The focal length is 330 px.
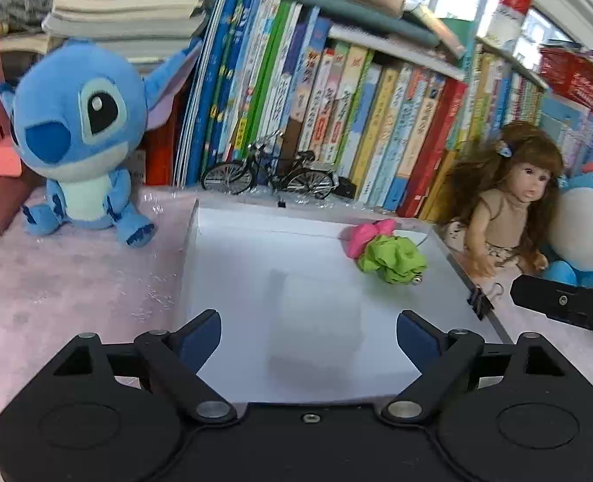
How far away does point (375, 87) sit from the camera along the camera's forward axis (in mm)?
420

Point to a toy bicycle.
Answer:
[268,174]

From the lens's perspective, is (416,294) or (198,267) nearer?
(198,267)

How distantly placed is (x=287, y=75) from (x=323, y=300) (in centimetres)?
27.4

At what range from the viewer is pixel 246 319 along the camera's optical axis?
0.865 feet

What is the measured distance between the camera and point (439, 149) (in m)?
0.435

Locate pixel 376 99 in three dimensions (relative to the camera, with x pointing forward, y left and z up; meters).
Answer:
(0.427, -0.113, 0.202)

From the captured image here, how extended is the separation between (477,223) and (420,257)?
0.164 m

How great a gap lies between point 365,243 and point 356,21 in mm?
278

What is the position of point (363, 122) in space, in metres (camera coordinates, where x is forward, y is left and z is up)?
(0.452, -0.098, 0.174)

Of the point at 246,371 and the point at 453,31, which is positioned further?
the point at 453,31

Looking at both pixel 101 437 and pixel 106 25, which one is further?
pixel 106 25

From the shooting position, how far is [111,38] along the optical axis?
10.34 inches

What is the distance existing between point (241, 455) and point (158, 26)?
371 mm

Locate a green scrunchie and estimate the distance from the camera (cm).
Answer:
[394,261], 31.7 cm

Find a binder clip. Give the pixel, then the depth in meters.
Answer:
[481, 301], 0.311 meters

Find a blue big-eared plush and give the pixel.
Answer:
[76,133]

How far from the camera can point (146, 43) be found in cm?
27.6

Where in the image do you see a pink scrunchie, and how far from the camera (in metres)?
(367, 232), 0.345 metres

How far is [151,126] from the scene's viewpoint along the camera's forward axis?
282 millimetres

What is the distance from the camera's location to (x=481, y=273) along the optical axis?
14.78 inches

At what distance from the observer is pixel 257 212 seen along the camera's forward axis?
357 mm

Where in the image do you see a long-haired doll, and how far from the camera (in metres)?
[509,204], 0.396 metres
